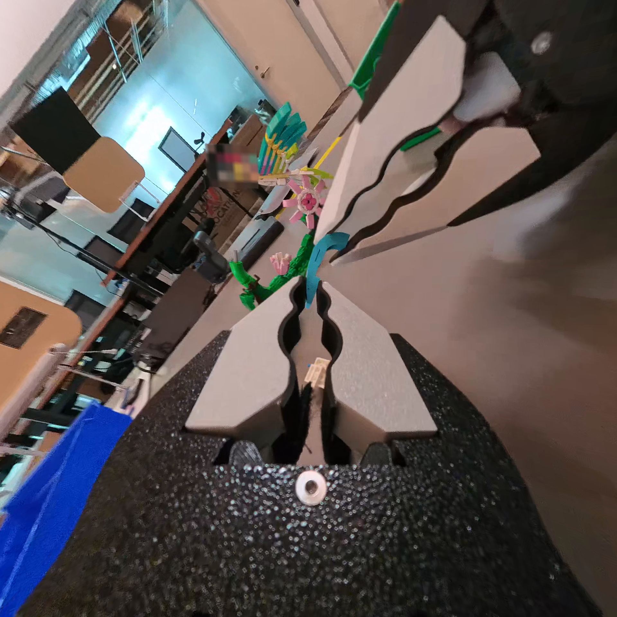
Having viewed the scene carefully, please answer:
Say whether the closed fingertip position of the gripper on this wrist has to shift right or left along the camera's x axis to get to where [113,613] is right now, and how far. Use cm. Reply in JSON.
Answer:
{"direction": "left", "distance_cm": 2.8}

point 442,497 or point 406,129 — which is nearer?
point 442,497

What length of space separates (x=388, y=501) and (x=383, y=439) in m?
0.02

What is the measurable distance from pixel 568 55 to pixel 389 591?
157 mm

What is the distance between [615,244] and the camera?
0.450 ft

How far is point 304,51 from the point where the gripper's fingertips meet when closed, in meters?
4.78

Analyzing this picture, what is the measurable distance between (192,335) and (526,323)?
1.699 ft

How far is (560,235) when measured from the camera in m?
0.16

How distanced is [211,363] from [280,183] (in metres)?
0.28

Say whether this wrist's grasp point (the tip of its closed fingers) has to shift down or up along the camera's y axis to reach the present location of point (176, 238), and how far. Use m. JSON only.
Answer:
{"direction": "up", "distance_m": 0.646}

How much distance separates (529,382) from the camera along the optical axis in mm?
131

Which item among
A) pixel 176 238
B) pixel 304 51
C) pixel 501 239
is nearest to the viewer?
pixel 501 239

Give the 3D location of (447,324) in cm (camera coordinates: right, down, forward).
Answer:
(9.5, 1.1, 17.7)

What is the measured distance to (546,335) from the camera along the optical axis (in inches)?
5.39

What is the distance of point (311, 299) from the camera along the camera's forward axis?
0.14 metres

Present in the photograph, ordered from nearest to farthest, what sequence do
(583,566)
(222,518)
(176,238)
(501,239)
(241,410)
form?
(222,518) → (241,410) → (583,566) → (501,239) → (176,238)

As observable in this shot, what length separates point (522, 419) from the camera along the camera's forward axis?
0.13 metres

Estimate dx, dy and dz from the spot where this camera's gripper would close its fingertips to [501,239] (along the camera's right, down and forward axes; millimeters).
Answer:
(136, -33, 30)

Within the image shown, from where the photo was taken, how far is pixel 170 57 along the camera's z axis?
2964 mm

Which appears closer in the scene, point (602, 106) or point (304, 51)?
point (602, 106)

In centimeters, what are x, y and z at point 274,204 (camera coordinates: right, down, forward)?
(-7.3, -22.5, 56.3)

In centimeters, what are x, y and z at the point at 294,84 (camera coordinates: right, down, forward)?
(-19.6, -307.1, 355.2)

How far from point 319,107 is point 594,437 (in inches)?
186.76

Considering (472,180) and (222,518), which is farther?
(472,180)

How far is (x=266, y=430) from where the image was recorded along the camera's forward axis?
0.07 metres

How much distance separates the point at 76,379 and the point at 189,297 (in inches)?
65.30

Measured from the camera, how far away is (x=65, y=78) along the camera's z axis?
2790mm
